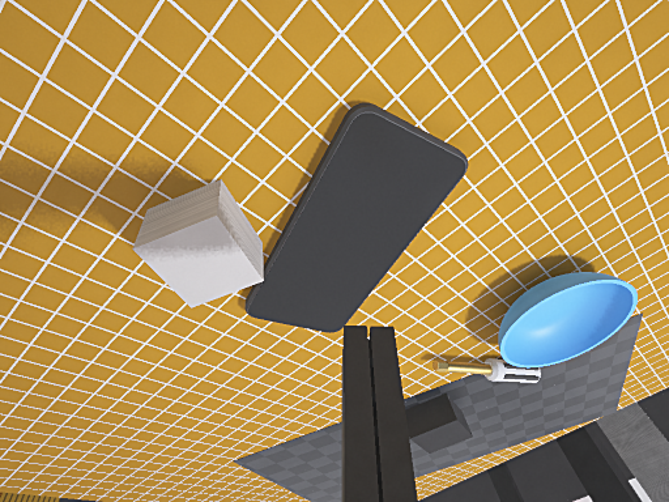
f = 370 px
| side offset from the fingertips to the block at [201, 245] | left by 6.9 centimeters |
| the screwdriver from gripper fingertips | 24.3 centimeters |
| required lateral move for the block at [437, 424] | right |
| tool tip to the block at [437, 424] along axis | 9.7 centimeters |
